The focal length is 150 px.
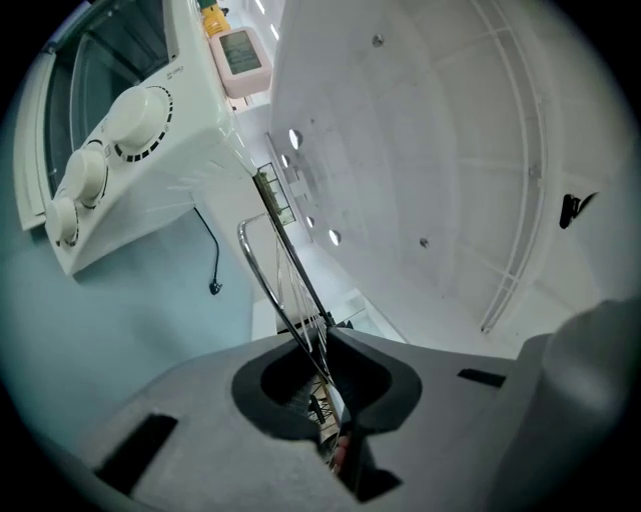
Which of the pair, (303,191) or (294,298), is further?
(303,191)

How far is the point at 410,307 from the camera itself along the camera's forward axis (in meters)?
2.997

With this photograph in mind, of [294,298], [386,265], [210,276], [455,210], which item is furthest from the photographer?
[386,265]

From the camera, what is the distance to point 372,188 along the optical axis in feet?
12.106

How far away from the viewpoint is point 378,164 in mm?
3107

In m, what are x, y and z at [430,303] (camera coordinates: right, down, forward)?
(2.480, 1.138, 2.863)

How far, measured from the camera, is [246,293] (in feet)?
2.039

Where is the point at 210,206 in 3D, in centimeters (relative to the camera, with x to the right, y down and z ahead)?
(-48.3, -20.7, 56.8)

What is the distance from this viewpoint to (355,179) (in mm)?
4082

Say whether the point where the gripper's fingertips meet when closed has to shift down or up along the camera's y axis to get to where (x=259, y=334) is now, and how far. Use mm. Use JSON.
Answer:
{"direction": "down", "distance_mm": 239}

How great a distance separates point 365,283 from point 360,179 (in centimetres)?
292.4

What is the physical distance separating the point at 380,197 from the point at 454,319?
3316 mm

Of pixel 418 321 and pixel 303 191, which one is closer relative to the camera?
pixel 418 321

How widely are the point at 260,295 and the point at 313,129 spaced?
17.730ft

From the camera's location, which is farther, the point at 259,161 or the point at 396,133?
the point at 259,161

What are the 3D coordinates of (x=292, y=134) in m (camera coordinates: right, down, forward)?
(-0.687, -3.044, 3.242)

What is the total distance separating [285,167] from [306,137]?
1896 mm

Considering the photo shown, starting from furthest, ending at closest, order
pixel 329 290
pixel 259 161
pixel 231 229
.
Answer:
pixel 259 161, pixel 329 290, pixel 231 229

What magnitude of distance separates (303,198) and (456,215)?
5.946 meters

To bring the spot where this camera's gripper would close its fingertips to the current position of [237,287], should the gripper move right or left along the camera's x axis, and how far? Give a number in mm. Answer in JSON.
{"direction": "left", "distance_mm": 341}

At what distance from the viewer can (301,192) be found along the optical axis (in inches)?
251.23

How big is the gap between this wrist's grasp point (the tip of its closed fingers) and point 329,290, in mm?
4942

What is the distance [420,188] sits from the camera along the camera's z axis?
8.109 ft

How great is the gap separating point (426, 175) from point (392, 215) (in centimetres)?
139.3

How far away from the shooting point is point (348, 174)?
13.839 ft

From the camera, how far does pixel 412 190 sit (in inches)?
104.82

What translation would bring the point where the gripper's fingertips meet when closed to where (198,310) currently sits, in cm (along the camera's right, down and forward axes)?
(-30.2, 8.7, 18.6)
